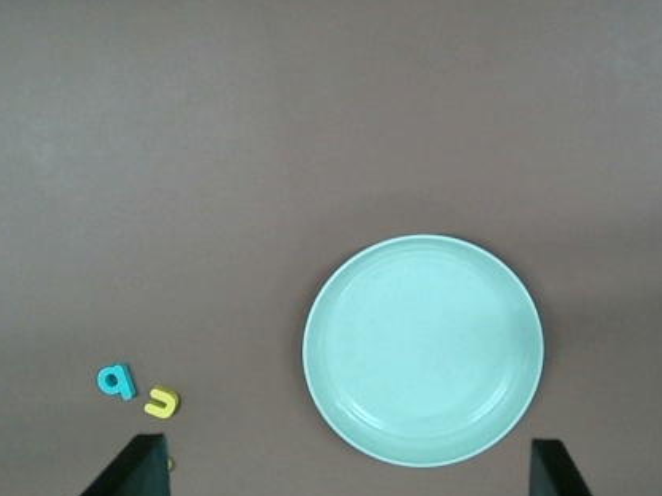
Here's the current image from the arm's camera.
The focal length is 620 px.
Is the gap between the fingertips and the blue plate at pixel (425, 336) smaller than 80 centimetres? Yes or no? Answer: yes
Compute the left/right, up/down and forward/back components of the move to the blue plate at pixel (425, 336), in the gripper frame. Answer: 4.0 centimetres right; 7.5 centimetres down; 35.8 centimetres forward
